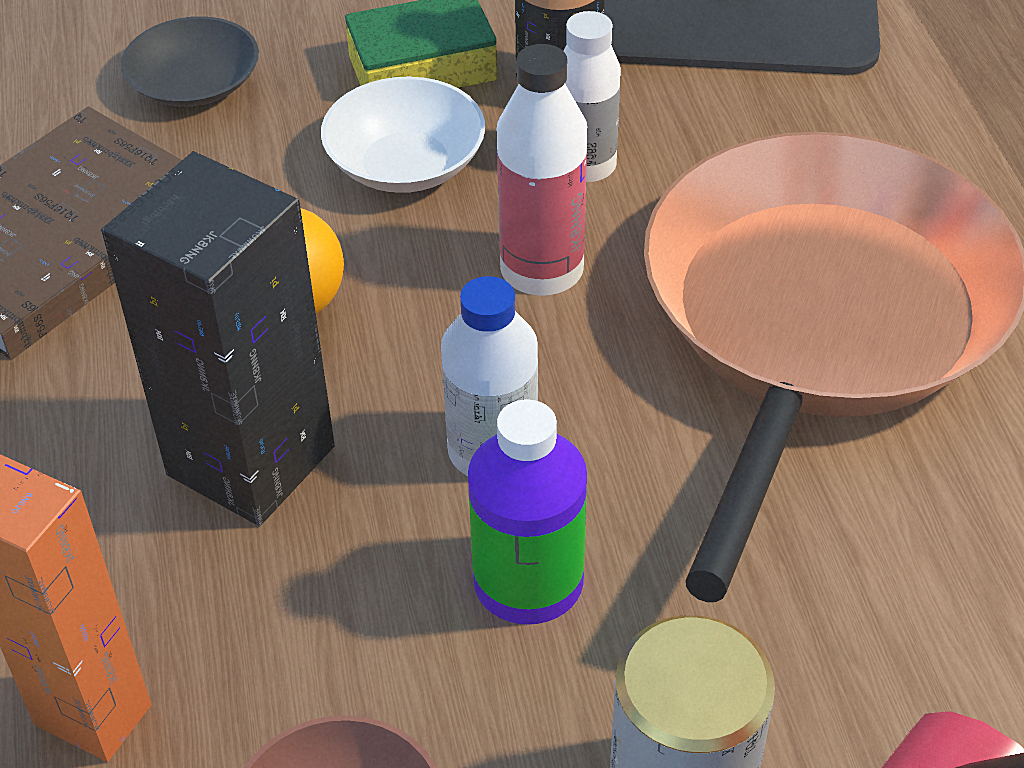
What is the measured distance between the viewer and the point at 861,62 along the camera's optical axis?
1.249m

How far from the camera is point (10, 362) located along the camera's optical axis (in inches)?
42.23

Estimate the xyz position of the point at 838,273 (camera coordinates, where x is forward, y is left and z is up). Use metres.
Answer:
(1.110, -0.215, 0.073)

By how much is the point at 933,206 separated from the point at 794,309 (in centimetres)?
12.6

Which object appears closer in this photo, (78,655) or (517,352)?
(78,655)

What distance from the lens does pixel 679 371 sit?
1.060 metres

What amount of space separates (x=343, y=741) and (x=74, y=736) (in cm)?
14.3

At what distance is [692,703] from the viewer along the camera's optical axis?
30.51 inches

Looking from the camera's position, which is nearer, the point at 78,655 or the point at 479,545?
the point at 78,655

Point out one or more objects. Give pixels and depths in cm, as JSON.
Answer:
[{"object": "bottle", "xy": [542, 177], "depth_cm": 103.0}]

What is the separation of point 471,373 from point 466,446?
0.065 meters

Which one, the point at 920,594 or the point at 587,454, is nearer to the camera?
the point at 920,594

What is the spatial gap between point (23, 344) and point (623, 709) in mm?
501

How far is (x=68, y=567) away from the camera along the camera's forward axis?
77.9 cm

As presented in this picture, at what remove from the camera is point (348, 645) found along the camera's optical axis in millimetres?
928

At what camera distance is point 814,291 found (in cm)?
109.9

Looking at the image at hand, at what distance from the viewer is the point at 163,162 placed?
1.163 meters

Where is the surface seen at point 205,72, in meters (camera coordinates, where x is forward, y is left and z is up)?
(1.261, 0.229, 0.233)
